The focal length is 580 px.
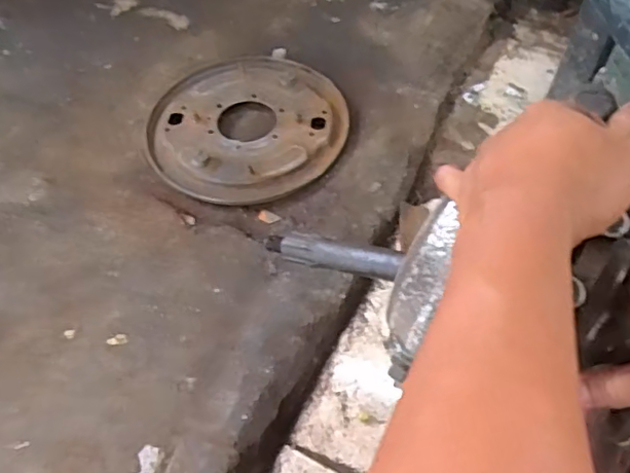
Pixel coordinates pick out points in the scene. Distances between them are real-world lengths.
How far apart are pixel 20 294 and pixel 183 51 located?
1.534 ft

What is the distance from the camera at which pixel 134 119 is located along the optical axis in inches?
34.27

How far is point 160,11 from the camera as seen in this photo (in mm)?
1014

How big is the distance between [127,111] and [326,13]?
38.9cm

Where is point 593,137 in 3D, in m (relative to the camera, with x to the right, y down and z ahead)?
(0.131, -0.046, 0.268)

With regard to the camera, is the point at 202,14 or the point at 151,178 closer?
the point at 151,178

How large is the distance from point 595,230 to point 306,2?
0.878 m

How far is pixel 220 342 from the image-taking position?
68.7 centimetres

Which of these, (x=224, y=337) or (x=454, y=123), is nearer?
(x=224, y=337)

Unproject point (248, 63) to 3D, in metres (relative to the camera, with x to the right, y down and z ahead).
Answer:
(-0.104, -0.270, 0.912)

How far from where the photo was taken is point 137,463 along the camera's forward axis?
61.3 cm

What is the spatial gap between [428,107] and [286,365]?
1.497 ft

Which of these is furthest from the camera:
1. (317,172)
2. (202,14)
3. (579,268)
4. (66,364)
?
(202,14)

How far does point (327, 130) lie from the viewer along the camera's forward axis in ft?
2.804

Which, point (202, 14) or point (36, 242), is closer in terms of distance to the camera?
point (36, 242)

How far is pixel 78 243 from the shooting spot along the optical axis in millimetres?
760

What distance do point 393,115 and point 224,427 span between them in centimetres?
50.6

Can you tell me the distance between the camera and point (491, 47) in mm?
996

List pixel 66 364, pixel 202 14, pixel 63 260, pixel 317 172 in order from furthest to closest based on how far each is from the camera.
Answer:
1. pixel 202 14
2. pixel 317 172
3. pixel 63 260
4. pixel 66 364

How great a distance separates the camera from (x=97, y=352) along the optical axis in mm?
684

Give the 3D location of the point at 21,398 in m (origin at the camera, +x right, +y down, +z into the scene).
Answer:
(-0.324, 0.178, 0.652)

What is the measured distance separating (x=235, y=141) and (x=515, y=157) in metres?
0.607

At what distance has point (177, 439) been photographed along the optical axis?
2.058 feet
